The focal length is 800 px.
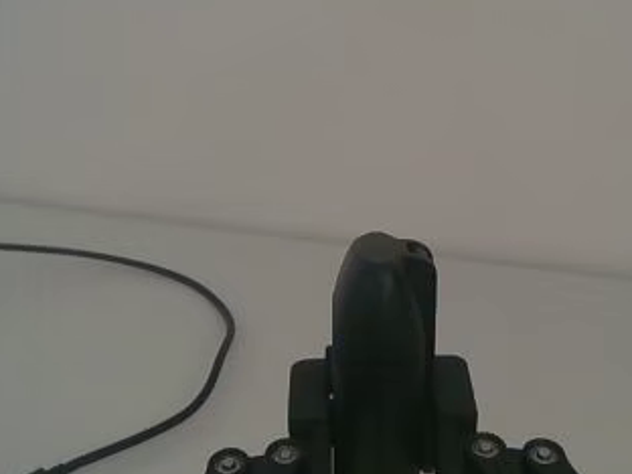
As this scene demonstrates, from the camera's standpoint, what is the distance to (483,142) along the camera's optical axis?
51.4 cm

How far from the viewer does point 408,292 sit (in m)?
0.15

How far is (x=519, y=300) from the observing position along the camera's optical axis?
461 millimetres

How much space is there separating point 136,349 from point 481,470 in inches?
12.00

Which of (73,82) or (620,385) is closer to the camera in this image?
(620,385)

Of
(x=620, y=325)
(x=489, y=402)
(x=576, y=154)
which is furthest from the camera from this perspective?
(x=576, y=154)

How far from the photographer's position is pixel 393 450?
0.16 m

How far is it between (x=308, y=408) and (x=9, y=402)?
0.895ft

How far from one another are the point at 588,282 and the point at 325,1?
0.24 meters

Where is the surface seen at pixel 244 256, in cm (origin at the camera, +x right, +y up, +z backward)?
(-4.5, -1.2, -50.5)

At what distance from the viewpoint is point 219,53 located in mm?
522

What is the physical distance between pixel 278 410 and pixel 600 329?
0.617 feet

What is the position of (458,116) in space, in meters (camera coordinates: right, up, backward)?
(0.092, 0.077, -0.508)

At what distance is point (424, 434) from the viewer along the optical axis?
16.1 centimetres

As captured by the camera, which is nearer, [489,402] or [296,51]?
[489,402]

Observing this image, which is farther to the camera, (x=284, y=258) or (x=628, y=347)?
(x=284, y=258)

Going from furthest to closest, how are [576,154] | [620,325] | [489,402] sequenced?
[576,154] > [620,325] > [489,402]

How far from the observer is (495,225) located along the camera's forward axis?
539mm

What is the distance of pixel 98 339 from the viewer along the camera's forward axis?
42.9 centimetres

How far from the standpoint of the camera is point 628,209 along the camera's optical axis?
1.685 ft

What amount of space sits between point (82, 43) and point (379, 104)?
0.20m

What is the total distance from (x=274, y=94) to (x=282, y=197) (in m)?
0.08

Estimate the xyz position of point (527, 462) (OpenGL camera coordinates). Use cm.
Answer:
(3.9, -4.1, -14.3)
